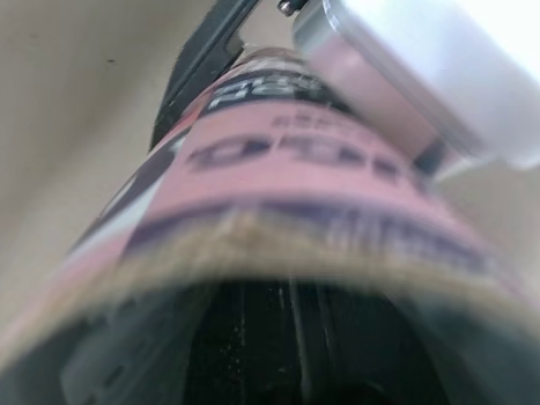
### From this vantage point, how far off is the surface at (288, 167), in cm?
5.7 centimeters

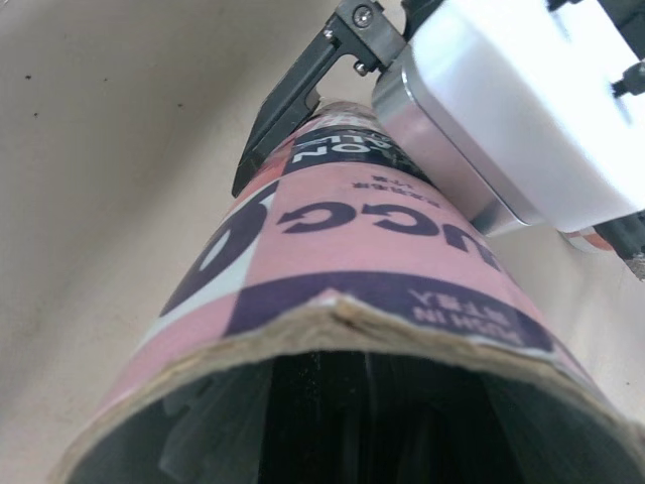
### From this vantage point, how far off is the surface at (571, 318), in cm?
24.1 centimeters

